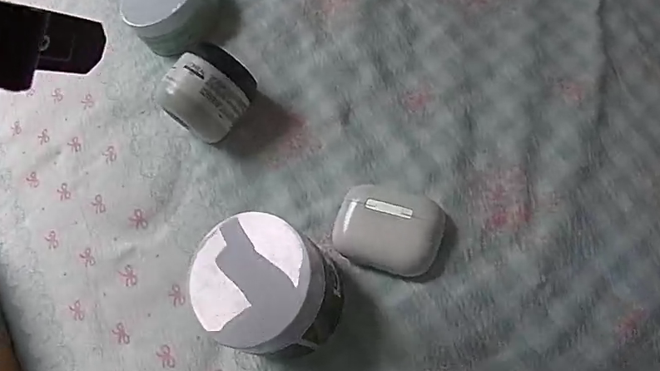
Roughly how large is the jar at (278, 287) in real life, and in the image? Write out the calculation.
Physical size ≈ 8.1 cm
Edges: (191, 266), (342, 303)
Apparent size = sqrt((342 - 191)^2 + (303 - 266)^2) = 155 px
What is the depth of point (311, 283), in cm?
23.6
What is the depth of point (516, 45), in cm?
30.2
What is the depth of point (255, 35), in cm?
33.9
